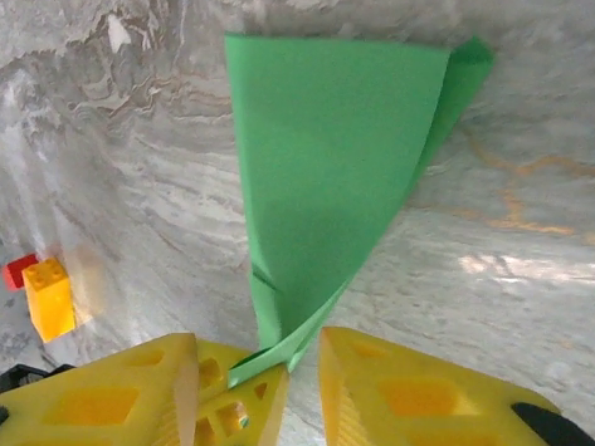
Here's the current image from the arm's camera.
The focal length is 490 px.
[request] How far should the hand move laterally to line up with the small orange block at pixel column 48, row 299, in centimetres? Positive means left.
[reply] 19.1
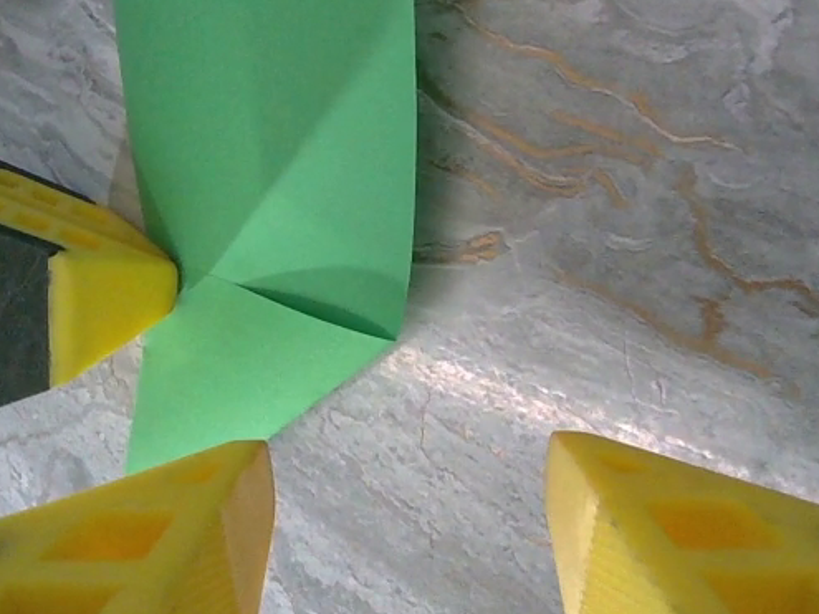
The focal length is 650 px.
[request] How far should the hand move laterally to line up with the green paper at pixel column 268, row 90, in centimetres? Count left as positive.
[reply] 3.3
